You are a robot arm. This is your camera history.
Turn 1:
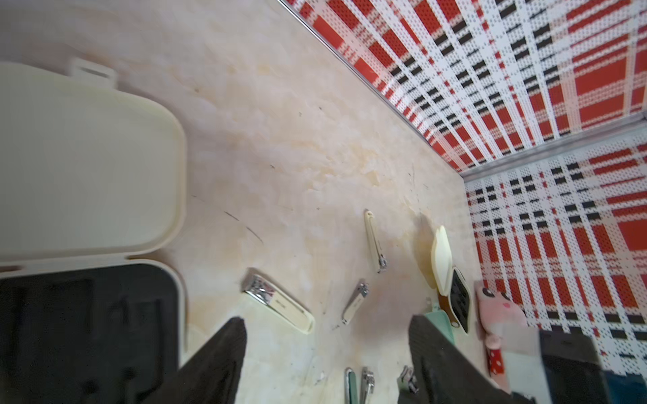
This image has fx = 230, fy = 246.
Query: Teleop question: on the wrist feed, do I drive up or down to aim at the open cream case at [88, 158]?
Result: up
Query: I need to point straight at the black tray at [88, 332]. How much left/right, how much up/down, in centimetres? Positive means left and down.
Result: 13.7, 3.5
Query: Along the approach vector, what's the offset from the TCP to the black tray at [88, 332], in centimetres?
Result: 2.2
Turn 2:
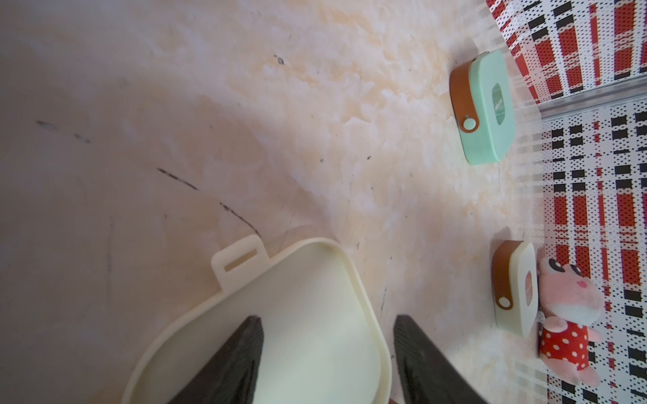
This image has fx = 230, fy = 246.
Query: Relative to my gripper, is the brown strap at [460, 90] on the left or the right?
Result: right
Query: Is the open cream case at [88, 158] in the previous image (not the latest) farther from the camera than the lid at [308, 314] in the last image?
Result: Yep.
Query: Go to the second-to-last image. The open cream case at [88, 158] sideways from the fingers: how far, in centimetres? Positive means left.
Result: 14.9
